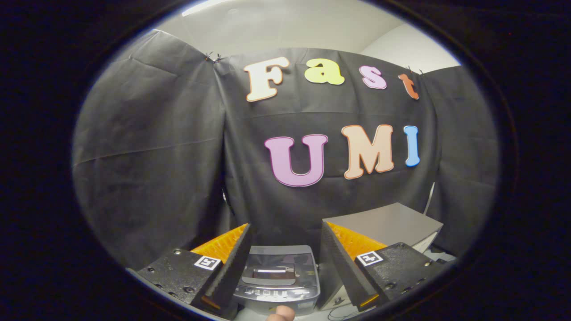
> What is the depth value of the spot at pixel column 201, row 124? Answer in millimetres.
480
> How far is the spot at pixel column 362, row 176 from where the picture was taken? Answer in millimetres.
514
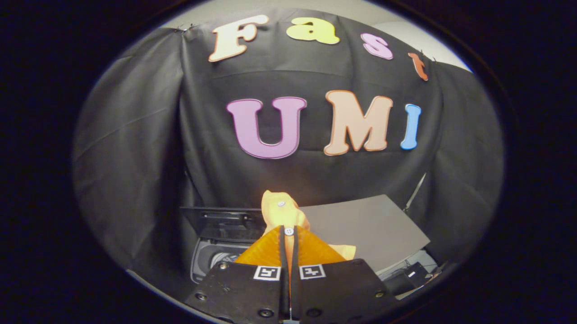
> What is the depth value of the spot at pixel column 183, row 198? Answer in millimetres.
522
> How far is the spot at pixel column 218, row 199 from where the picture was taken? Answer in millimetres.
686
